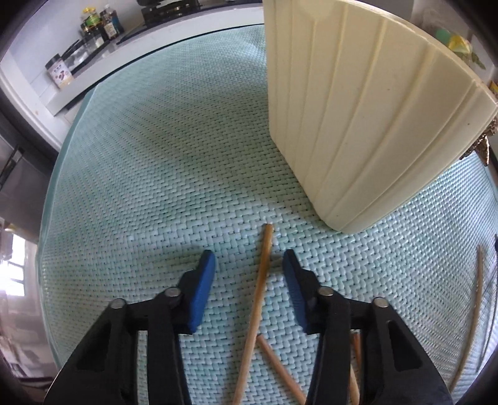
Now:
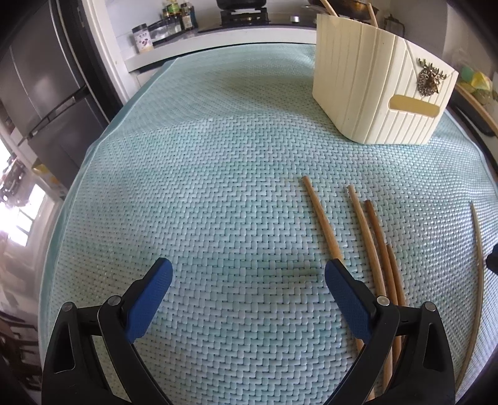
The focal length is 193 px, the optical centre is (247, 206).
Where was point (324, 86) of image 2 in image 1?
[290, 133]
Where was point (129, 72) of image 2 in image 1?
[55, 116]
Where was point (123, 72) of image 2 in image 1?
[47, 119]
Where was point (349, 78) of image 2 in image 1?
[346, 151]
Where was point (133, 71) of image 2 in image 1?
[59, 112]
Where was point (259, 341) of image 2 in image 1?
out of view
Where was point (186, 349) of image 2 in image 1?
out of view
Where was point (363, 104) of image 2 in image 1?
[367, 201]
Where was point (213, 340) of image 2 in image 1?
out of view
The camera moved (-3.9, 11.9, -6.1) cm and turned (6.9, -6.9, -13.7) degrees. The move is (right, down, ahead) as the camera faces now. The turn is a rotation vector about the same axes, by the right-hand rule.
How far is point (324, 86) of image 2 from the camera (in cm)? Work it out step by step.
In image 1: (290, 133)
Lens distortion: too large to triangulate
Estimated depth ≈ 18.5 cm
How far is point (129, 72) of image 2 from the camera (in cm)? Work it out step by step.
In image 1: (55, 116)
Lens distortion: too large to triangulate
Estimated depth ≈ 45.8 cm
